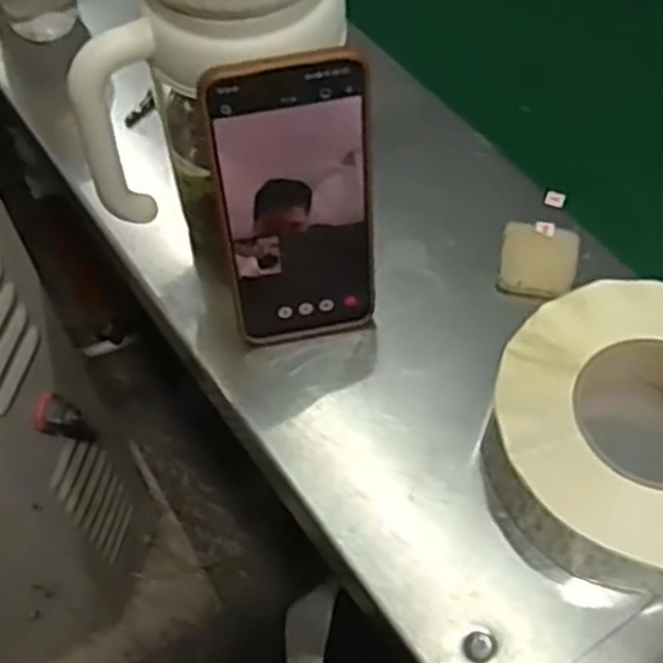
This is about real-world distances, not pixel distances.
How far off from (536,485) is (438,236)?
188 mm

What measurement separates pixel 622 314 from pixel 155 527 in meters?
0.807

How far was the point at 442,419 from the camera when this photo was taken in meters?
0.449

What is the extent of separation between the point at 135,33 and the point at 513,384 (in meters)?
0.242

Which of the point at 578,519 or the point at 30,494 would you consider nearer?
the point at 578,519

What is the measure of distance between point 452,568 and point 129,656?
761 millimetres

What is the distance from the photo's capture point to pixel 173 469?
3.899ft

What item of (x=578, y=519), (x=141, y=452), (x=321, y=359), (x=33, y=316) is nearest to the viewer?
(x=578, y=519)

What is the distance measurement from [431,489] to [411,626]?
7.2 centimetres

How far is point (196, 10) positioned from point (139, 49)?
4.0 cm

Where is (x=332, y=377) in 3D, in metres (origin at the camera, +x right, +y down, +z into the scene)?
(0.000, 0.026, 0.467)

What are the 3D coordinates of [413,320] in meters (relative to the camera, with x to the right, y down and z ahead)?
(0.048, -0.006, 0.490)

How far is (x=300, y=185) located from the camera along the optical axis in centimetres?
40.7

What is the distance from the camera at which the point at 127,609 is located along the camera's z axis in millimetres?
1034

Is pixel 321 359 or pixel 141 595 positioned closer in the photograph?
pixel 321 359

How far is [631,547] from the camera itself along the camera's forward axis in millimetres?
365

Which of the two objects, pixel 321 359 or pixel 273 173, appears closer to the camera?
pixel 273 173

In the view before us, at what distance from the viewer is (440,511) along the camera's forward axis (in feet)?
1.376

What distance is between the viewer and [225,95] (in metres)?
0.368

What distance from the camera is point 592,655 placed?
1.244 ft

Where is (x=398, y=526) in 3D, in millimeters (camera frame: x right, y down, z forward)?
(34, 99, 414)

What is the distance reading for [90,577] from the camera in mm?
912

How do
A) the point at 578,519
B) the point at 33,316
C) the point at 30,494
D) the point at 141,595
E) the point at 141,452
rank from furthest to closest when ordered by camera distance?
1. the point at 141,452
2. the point at 141,595
3. the point at 30,494
4. the point at 33,316
5. the point at 578,519
